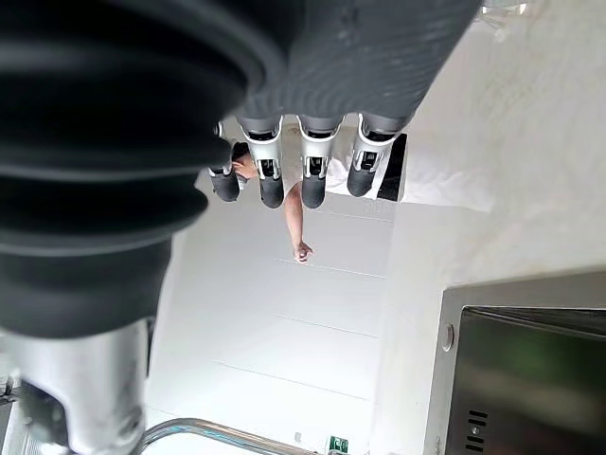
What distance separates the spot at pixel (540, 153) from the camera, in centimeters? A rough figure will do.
29 centimeters
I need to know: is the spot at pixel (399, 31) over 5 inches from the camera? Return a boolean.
false
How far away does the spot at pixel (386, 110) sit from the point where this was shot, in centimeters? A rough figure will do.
10 centimeters
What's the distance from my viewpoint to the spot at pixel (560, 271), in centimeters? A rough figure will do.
23 centimeters
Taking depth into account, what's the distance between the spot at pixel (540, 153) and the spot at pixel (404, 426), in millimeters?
530 millimeters
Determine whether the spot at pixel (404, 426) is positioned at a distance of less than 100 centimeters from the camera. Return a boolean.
true
